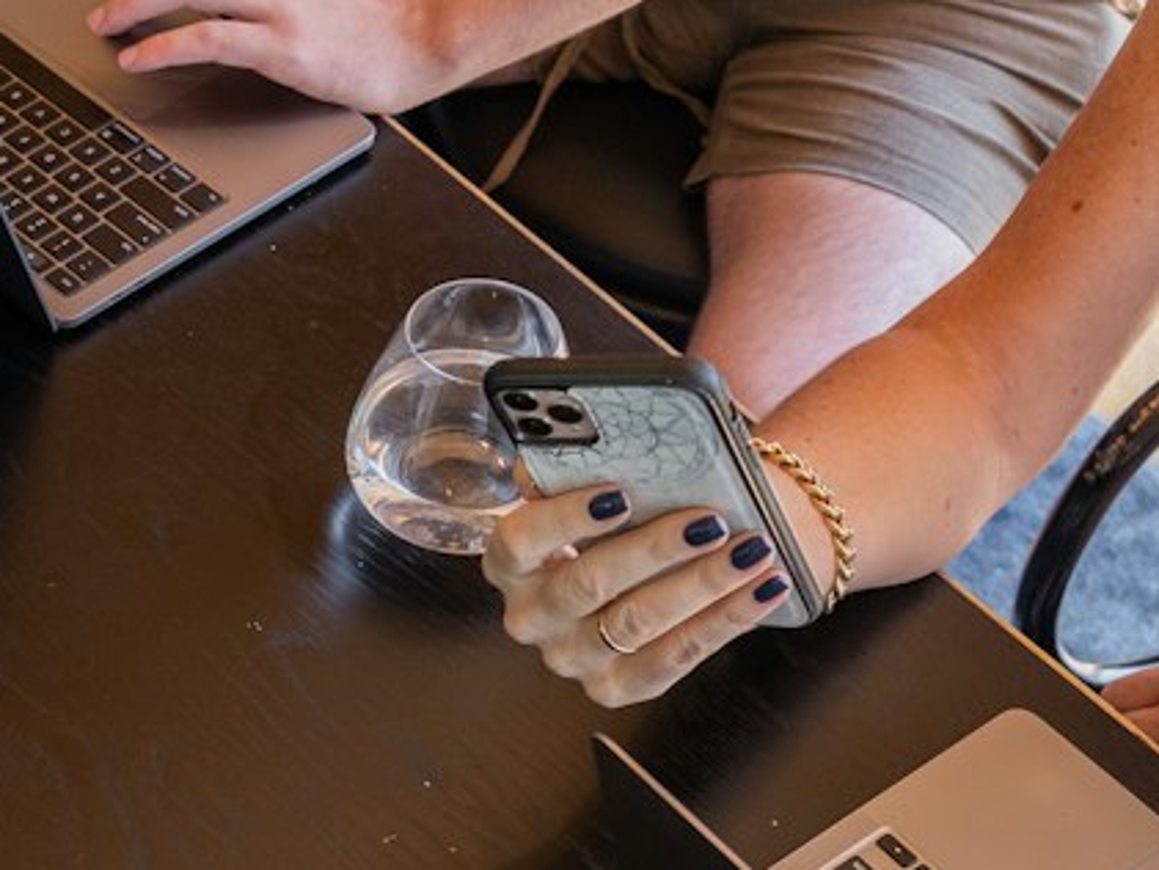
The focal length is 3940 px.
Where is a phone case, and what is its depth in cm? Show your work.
Location: (648, 447)
Opposite edges: (502, 364), (819, 587)
Apparent size = √((819 - 502)² + (587 - 364)²) = 388 px
True size ≈ 12.4 cm
Depth = focal length × true size / apparent size = 3940 × 12.4 / 388 = 125.9 cm
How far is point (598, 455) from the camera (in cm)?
128.0
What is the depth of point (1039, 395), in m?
1.429
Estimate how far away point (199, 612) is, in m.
1.401
